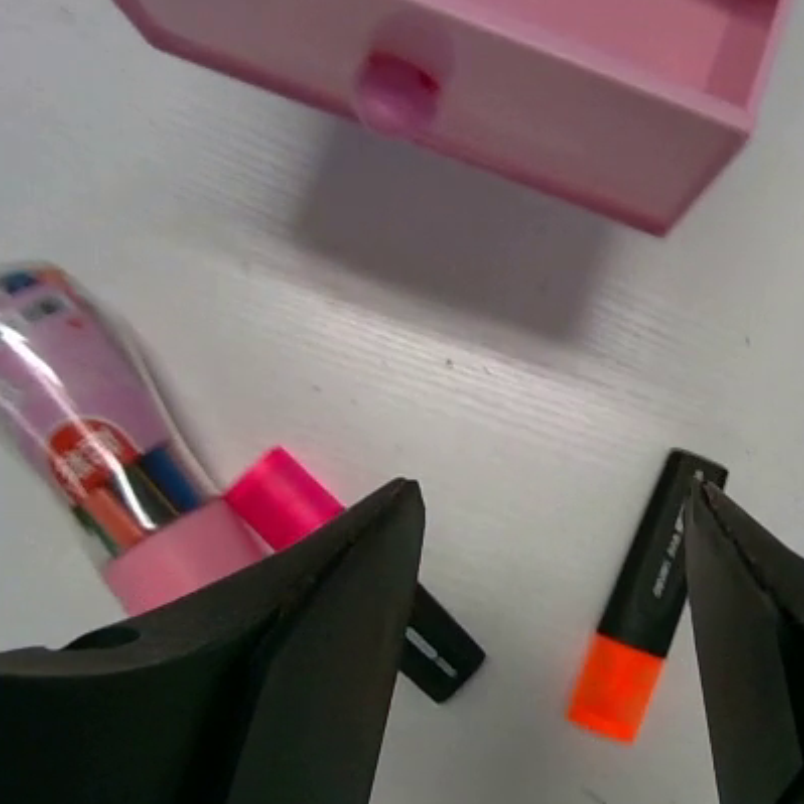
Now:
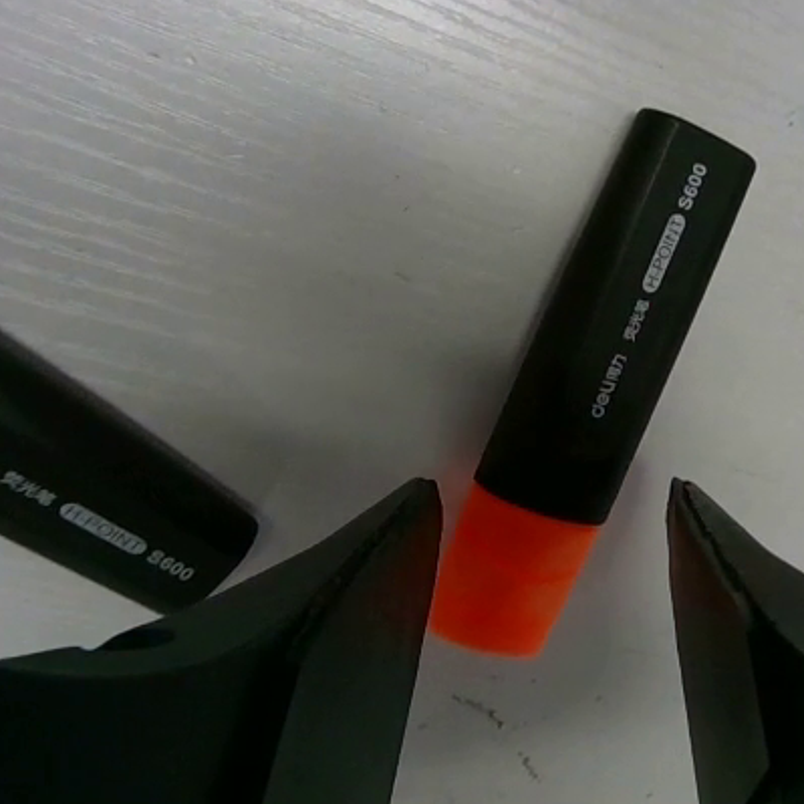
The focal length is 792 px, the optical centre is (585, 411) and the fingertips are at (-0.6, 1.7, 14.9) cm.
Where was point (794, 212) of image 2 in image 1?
[756, 495]
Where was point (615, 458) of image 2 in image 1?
[669, 617]
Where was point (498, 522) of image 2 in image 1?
[608, 654]
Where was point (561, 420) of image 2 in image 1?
[638, 595]
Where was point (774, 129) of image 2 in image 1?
[740, 456]
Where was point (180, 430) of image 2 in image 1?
[446, 598]
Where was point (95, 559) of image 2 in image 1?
[412, 659]
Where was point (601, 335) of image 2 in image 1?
[656, 552]
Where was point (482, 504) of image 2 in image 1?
[600, 644]
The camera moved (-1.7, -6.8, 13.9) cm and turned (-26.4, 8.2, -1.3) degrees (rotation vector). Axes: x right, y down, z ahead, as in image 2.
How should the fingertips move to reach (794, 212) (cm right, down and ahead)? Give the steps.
Match in image 1: (756, 495)
Lens distortion: small
Without the rotation = (756, 495) rotated by (26.4, -8.2, 1.3) degrees = (647, 122)
Disparity in x = 647 - 794 = -147 px
Pixels from centre = 647 - 585 = 62 px
Depth = (focal length · move right - pixels from centre · move ahead) / disparity = (792 · (-1.7) - 62 · 13.9) / (-147) = (-1346.4 - 861.8) / (-147) = -2208.2 / (-147) = 15.0 cm
Right of the camera = (x - centre x) · depth / focal length = (794 - 585) · 15.0 / 792 = 4.0 cm
Down from the camera = (y - centre y) · depth / focal length = (212 - 411) · 15.0 / 792 = -3.8 cm
From the fingertips = (right, down, depth) - fingertips = (4.0, -3.8, 15.0) - (-0.6, 1.7, 14.9) = (4.6, -5.5, 0.1) cm
Would closing now pinch that exact spot? no
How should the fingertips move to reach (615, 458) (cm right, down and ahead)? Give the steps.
Match in image 1: (669, 617)
Lens distortion: small
Without the rotation = (669, 617) rotated by (26.4, -8.2, 1.3) degrees = (553, 245)
Disparity in y = 245 - 458 = -213 px
Pixels from centre = 245 - 411 = -166 px
Depth = (focal length · move down - pixels from centre · move ahead) / disparity = (792 · (-6.8) - (-166) · 13.9) / (-213) = (-5385.6 - (-2307.4)) / (-213) = -3078.2 / (-213) = 14.5 cm
Right of the camera = (x - centre x) · depth / focal length = (615 - 585) · 14.5 / 792 = 0.5 cm
Down from the camera = (y - centre y) · depth / focal length = (458 - 411) · 14.5 / 792 = 0.9 cm
From the fingertips = (right, down, depth) - fingertips = (0.5, 0.9, 14.5) - (-0.6, 1.7, 14.9) = (1.1, -0.8, -0.4) cm
Would closing now pinch that exact spot? yes
